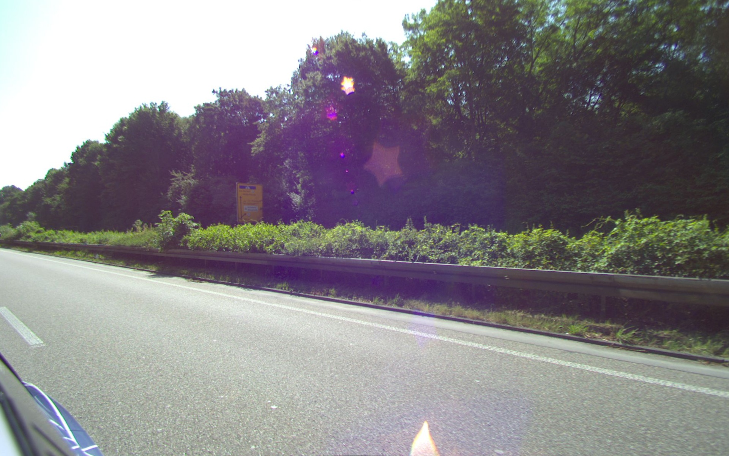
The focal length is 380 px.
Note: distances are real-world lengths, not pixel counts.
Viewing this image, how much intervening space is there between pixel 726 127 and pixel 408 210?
724 inches

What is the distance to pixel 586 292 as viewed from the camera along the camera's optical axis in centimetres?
534

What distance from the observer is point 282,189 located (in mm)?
44652

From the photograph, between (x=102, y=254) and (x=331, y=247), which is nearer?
(x=331, y=247)

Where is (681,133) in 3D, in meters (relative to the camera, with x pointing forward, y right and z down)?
(18.53, 15.78, -4.44)

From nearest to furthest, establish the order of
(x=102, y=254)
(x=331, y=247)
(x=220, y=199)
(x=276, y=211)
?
(x=331, y=247) → (x=102, y=254) → (x=276, y=211) → (x=220, y=199)

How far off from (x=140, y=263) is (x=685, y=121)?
26669 mm

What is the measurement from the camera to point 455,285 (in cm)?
737

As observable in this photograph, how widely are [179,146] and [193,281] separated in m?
62.3

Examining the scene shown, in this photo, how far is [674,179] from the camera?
17.9m

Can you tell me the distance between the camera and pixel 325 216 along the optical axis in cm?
3470

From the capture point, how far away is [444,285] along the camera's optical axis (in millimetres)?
8093

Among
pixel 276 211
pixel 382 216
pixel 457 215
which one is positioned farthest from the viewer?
pixel 276 211

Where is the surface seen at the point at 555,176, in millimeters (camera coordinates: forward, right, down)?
(21499, 11165, -2791)

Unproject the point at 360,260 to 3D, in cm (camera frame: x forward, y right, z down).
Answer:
(807, 4, 69)

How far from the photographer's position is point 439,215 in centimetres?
2625

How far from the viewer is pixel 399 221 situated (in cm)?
2834

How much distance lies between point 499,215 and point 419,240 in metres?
17.2

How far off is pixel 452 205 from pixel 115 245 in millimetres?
19623

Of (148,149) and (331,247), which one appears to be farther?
(148,149)

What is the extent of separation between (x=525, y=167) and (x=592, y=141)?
4.12m

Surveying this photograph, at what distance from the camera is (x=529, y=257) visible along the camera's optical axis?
6499 millimetres

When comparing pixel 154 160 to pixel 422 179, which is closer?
pixel 422 179
